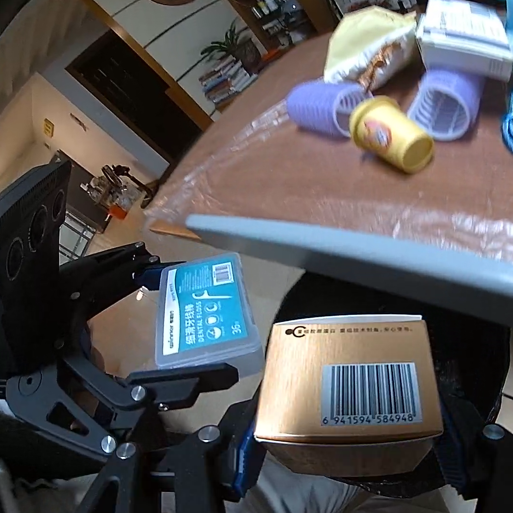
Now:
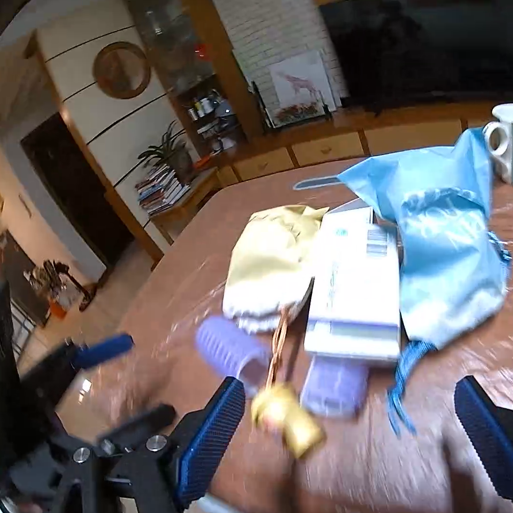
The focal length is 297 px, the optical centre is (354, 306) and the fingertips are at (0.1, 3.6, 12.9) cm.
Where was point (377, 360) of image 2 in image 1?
[494, 60]
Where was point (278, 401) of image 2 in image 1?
[382, 107]
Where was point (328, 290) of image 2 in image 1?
[440, 22]
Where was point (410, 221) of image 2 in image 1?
out of view
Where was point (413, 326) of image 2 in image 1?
out of view
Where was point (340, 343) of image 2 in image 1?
[456, 41]
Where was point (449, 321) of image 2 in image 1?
out of view
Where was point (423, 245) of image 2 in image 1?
out of view
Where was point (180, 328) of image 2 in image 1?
[261, 122]
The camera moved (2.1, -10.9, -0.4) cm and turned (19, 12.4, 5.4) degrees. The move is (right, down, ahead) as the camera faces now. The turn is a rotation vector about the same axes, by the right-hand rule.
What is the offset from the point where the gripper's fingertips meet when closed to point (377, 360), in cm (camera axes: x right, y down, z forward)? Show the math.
In image 1: (494, 60)
Lens distortion: too large to triangulate
Depth ≈ 13.9 cm
Right of the camera = (x - centre x) · depth / focal length = (377 - 354) · 13.9 / 297 = 1.1 cm
Down from the camera = (y - centre y) · depth / focal length = (360 - 306) · 13.9 / 297 = 2.5 cm
Offset = (right, down, depth) - fingertips = (1.1, 2.5, 13.9) - (0.1, 3.6, 12.9) = (1.0, -1.1, 1.0) cm
Between the fingers? maybe
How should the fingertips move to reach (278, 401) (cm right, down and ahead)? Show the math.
In image 1: (382, 107)
Lens distortion: too large to triangulate
Depth ≈ 15.6 cm
Right of the camera ≈ -4.2 cm
Down from the camera ≈ 5.3 cm
Offset = (right, down, depth) - fingertips = (-4.2, 5.3, 15.6) - (0.1, 3.6, 12.9) = (-4.3, 1.7, 2.7) cm
Between the fingers? no
